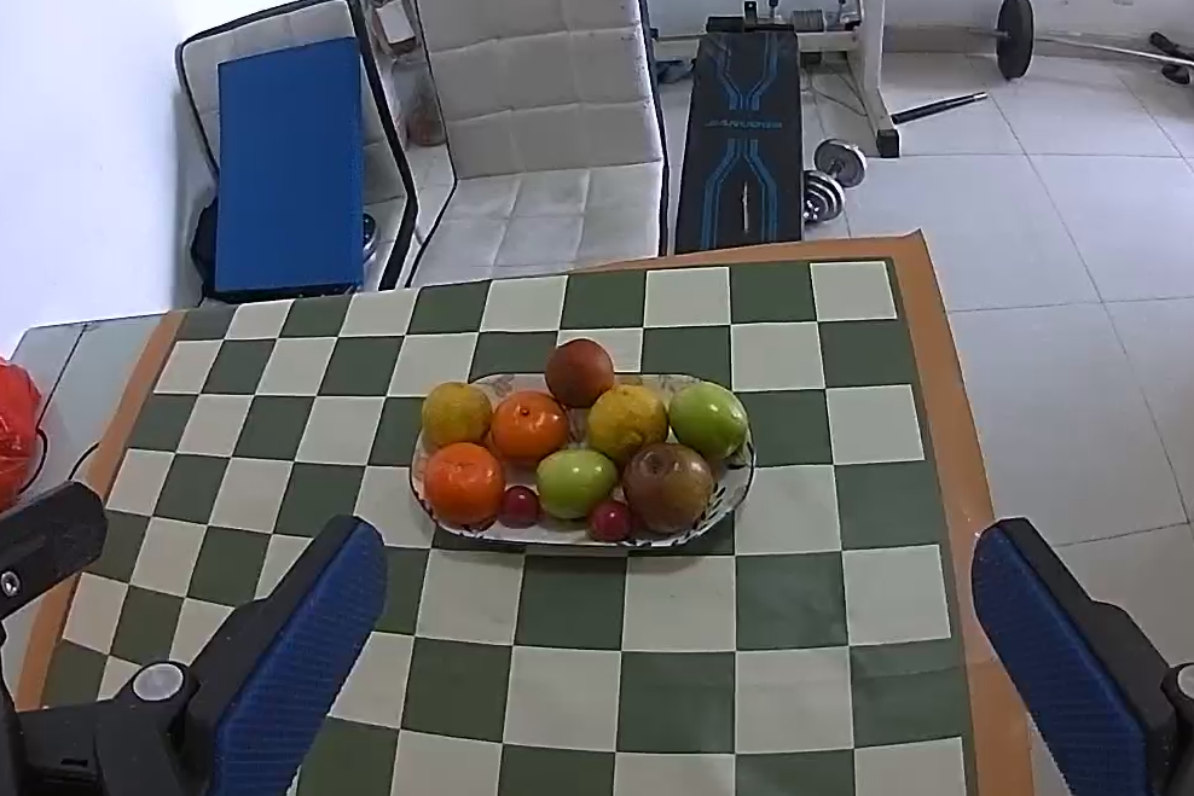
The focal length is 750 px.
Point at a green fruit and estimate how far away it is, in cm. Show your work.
Location: (571, 477)
Edge pixels: (537, 483), (614, 483)
Size in pixels = 614 - 537 = 77 px
Real size ≈ 5.6 cm
Depth = focal length * real size / size in pixels = 750 * 5.6 / 77 = 54.5 cm
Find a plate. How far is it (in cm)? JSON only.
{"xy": [550, 532], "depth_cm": 52.9}
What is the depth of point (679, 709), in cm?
44.8
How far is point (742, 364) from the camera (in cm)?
63.9
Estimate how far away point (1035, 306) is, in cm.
155.4
